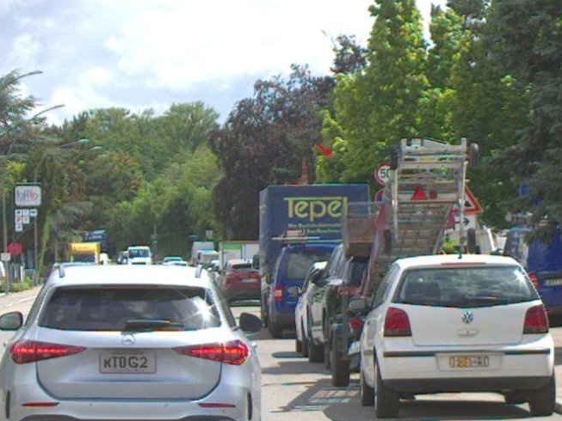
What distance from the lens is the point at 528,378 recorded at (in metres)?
26.5

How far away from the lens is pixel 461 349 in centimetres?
2653

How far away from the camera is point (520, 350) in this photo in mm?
26546

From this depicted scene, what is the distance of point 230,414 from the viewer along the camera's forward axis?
752 inches

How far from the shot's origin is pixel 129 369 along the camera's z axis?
19130 mm

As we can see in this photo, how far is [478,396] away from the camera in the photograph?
26927 mm

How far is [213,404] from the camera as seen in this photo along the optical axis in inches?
748

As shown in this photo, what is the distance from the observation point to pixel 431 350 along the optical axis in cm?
2659
